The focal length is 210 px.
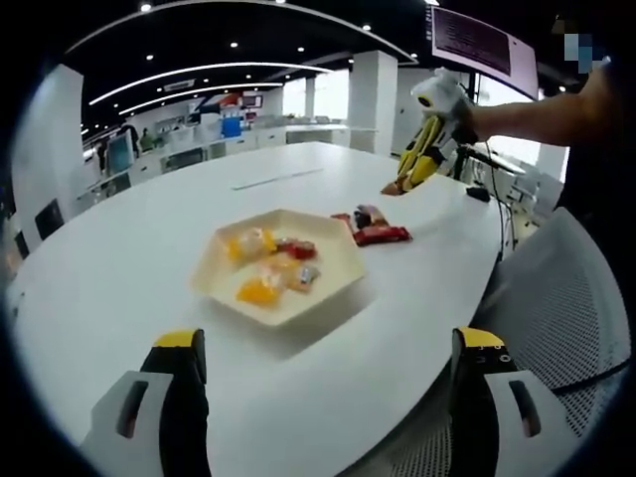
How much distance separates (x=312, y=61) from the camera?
13.314ft

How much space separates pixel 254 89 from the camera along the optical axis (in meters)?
5.342

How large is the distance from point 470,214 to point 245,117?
514.1cm

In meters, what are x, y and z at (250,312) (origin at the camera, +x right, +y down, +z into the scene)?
(-0.073, 0.069, 0.187)

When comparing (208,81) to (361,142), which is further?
(208,81)

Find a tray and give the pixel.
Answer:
(339, 281)

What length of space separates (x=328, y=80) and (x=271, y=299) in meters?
6.464

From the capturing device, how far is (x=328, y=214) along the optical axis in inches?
16.10

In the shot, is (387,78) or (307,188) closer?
(307,188)

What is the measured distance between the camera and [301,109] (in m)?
5.678

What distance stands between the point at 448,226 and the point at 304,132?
3.036 metres

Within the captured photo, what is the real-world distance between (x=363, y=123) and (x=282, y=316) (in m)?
4.557

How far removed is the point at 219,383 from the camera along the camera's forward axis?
139mm

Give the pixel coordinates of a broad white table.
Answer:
(119,268)

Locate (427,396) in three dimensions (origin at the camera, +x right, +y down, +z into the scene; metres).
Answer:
(0.091, 0.138, 0.134)

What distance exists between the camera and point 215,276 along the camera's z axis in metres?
0.235

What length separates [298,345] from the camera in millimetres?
183

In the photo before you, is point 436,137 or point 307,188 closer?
point 436,137

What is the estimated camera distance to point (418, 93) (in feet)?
0.806

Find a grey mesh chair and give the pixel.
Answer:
[566, 308]
